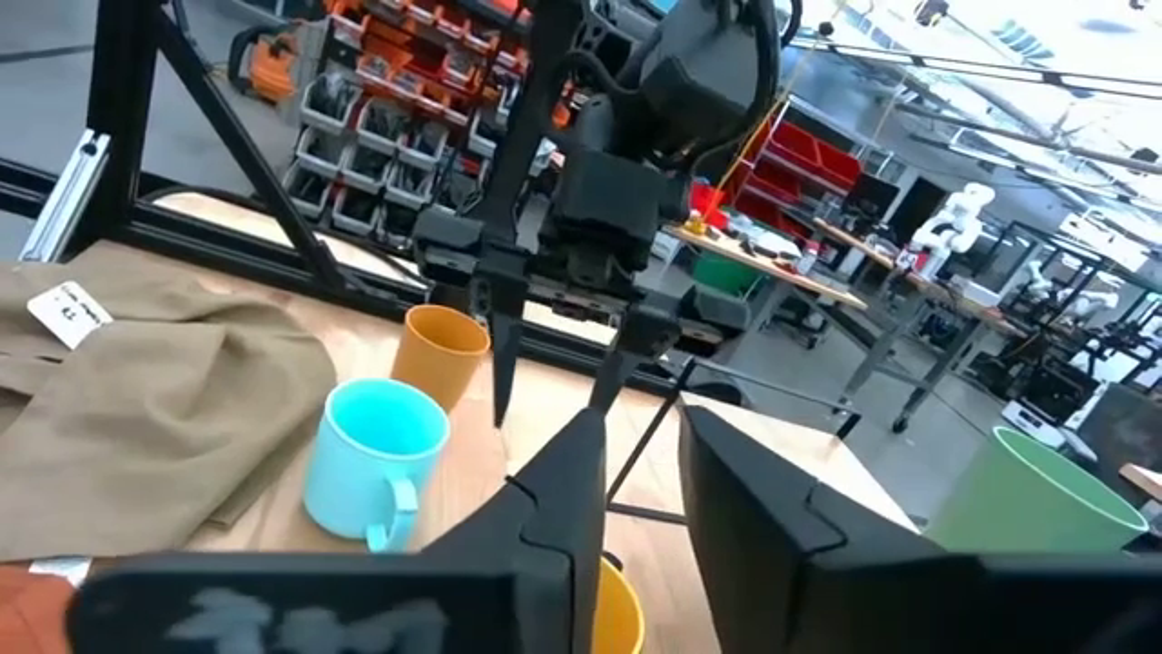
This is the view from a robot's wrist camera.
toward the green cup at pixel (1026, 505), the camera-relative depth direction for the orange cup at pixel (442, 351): closer
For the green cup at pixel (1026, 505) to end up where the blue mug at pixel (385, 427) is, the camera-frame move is 403 mm left, 27 mm up and 111 mm forward.
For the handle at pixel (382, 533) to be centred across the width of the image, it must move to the right.
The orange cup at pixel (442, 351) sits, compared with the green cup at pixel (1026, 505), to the left in the photo.
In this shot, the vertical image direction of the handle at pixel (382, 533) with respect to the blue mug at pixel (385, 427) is down.
